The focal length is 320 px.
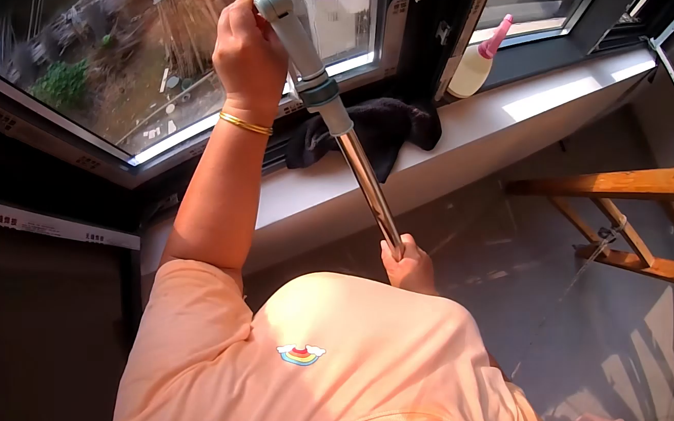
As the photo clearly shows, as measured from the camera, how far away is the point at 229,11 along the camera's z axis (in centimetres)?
24.8

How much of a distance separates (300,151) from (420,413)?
0.459 m

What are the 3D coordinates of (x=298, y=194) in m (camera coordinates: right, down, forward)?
(-0.071, -0.030, 0.583)

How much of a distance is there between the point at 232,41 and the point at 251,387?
0.976 ft

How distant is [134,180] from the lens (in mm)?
489

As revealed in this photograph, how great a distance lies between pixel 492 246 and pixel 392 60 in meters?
1.716

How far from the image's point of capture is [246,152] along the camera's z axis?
322 mm

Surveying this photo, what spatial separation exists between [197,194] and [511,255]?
199.2 centimetres

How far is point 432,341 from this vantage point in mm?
269

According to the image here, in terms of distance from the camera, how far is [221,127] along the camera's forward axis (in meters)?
0.315

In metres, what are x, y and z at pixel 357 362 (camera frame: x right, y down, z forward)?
(0.019, 0.121, 0.231)

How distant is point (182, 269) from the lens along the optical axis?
298 millimetres

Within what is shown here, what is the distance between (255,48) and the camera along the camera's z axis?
0.860 ft

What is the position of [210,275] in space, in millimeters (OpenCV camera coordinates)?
(-132, 69, 308)

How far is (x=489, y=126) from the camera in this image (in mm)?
601

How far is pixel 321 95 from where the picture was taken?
0.311m

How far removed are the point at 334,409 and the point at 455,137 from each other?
1.812ft

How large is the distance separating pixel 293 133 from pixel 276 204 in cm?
13.8
